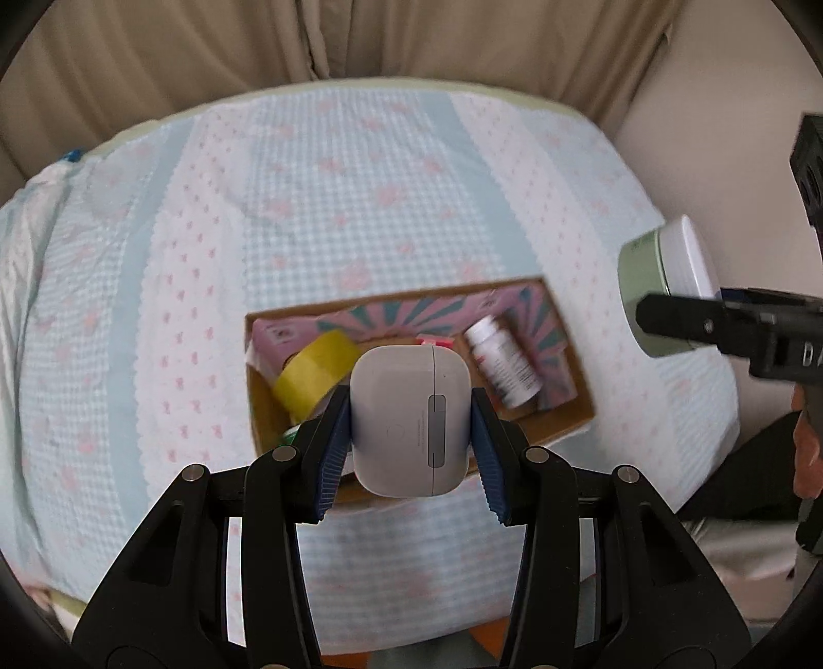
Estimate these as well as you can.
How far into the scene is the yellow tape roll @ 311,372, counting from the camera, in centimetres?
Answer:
25.6 cm
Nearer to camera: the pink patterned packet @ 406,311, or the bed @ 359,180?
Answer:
the pink patterned packet
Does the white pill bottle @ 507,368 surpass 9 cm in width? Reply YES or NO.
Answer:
NO
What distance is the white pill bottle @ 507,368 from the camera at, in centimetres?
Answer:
33.9 cm
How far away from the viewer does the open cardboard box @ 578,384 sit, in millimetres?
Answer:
293 mm
